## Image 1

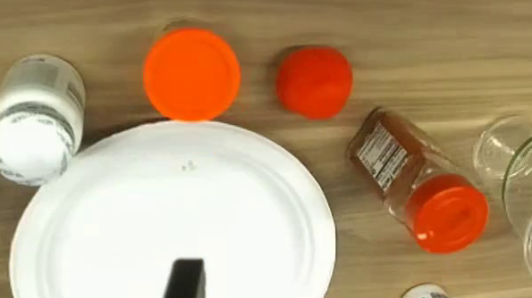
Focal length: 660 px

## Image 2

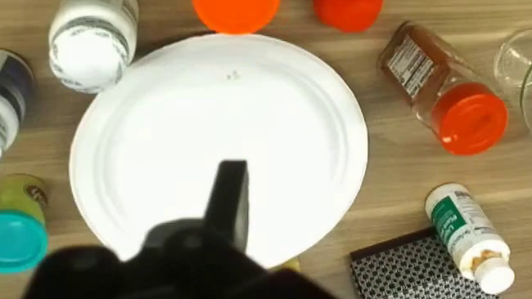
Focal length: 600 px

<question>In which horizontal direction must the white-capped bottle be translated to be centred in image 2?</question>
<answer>Right</answer>
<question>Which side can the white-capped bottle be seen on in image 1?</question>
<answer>Left</answer>
